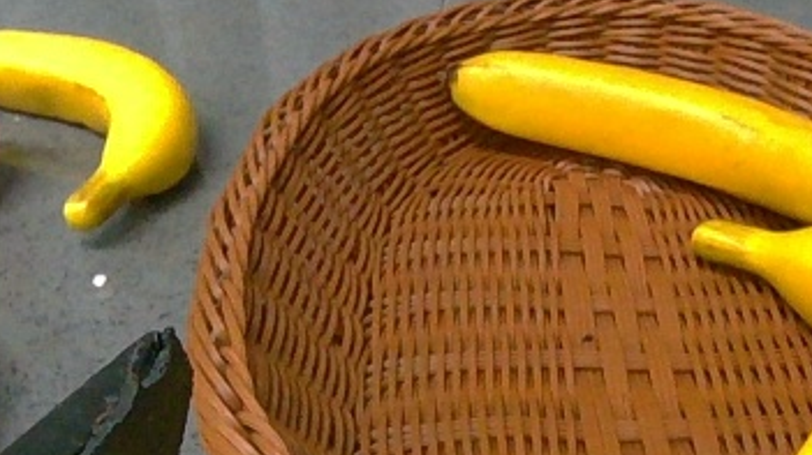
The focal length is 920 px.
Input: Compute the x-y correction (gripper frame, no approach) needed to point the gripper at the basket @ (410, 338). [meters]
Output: left 0.024, down 0.148
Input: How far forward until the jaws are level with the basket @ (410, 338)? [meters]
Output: 0.164
